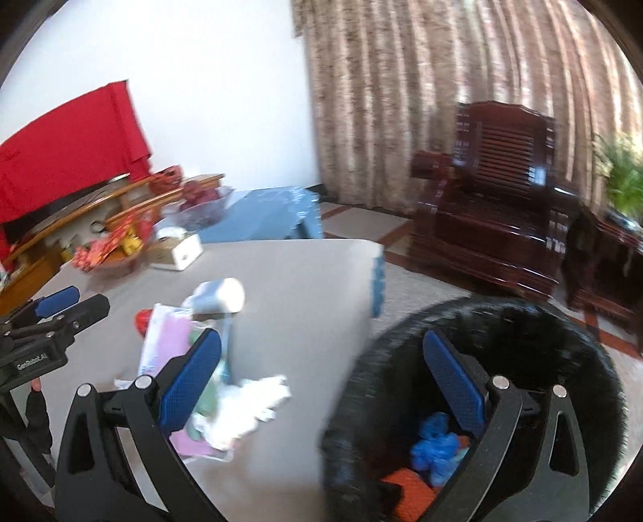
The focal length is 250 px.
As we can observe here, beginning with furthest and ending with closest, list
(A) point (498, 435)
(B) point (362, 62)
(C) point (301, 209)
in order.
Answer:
(B) point (362, 62)
(C) point (301, 209)
(A) point (498, 435)

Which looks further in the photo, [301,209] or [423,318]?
[301,209]

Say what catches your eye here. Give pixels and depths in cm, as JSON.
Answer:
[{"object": "tissue", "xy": [249, 406], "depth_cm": 18.1}, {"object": "black bin", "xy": [502, 345], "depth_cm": 24.5}]

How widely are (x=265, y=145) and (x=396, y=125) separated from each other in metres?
1.16

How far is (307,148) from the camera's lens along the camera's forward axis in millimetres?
2397

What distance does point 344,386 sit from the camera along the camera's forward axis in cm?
19.5

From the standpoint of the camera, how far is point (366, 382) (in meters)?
0.19

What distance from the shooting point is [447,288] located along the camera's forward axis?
1095 millimetres

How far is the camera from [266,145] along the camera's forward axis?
6.677 feet

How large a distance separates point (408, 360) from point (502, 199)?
1458 millimetres

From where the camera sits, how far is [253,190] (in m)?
1.06

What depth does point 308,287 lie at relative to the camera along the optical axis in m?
0.38

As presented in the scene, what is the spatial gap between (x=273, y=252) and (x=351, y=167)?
1.93 m

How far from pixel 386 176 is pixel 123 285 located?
6.595 ft

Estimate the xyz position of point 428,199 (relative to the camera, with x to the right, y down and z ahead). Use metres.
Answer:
(0.515, -0.310, 1.100)

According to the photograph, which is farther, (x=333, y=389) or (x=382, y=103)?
(x=382, y=103)

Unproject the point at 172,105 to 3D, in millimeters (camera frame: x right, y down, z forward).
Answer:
(-1108, -1162, 1281)

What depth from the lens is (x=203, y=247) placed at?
0.56 metres
